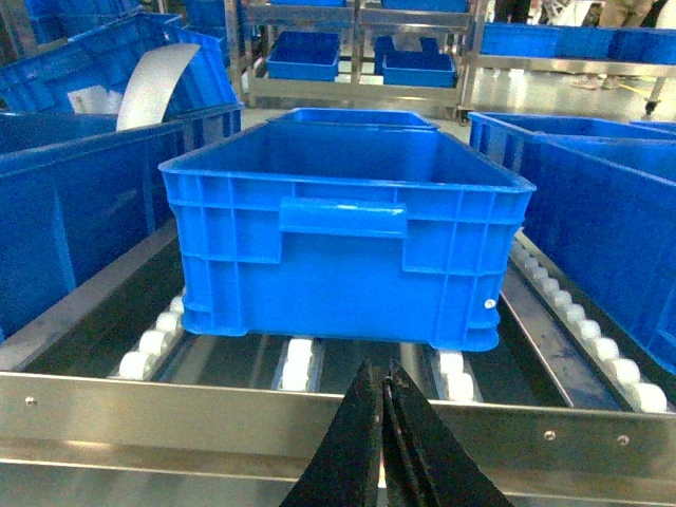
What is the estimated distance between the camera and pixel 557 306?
0.54m

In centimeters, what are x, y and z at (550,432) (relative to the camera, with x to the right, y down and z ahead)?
(15.8, 12.9, 32.3)

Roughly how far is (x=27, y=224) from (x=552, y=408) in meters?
0.48

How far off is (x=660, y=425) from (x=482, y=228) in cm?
19.8

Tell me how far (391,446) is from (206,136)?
0.91 meters

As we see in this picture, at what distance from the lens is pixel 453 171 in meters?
0.61

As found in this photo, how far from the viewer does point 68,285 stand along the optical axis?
1.502 feet

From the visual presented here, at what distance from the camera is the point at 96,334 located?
429 mm

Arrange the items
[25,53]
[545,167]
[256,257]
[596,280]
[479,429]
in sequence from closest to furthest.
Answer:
[479,429] < [256,257] < [596,280] < [545,167] < [25,53]

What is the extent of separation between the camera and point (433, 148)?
72.9 cm

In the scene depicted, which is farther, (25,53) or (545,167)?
(25,53)

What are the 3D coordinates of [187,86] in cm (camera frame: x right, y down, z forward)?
(-30.6, -34.8, 82.4)

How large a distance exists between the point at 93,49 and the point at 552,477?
897 mm

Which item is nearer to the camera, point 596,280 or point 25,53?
point 596,280

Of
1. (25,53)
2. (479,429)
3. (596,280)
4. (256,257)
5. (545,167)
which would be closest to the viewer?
(479,429)

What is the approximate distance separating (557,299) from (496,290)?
0.21 meters

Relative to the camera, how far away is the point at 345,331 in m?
0.41

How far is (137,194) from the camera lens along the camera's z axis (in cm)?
59.2

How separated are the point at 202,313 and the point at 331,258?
138 mm

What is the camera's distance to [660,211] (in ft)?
1.34

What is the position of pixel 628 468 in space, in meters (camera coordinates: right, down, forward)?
(0.226, 0.163, 0.336)

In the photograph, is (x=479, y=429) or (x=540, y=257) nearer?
(x=479, y=429)

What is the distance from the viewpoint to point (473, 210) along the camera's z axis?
1.141 feet
